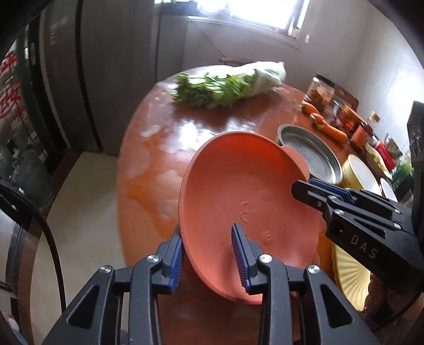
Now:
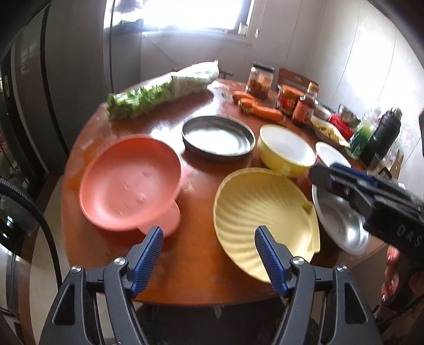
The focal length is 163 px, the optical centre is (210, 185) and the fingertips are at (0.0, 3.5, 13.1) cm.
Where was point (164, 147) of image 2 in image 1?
[285, 157]
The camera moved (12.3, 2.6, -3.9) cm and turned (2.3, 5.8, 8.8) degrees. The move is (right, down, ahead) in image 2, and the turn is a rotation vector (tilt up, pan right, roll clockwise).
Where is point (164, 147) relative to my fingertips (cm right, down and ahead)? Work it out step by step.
Same point in image 1: (285, 157)
Lens distortion: small
Without the rotation = (285, 157) rotated by (-2.3, -5.8, -8.8) degrees = (261, 155)
Parallax in x = 261 − 164 = 97 px
Pixels from centre = 261 − 210 = 51 px
Depth = (focal length × move right − pixels from centre × move ahead) ÷ parallax = (163 × 12.3 − 51 × (-3.9)) ÷ 97 = (2004.9 − (-198.9)) ÷ 97 = 2203.8 ÷ 97 = 22.7 cm
Right of the camera ≈ -6.7 cm
Down from the camera ≈ -5.6 cm
From the fingertips = (right, down, depth) − fingertips = (-6.7, -5.6, 22.7) − (0.0, 3.5, 13.1) = (-6.7, -9.1, 9.6) cm
Would the fingertips close on that exact spot? no
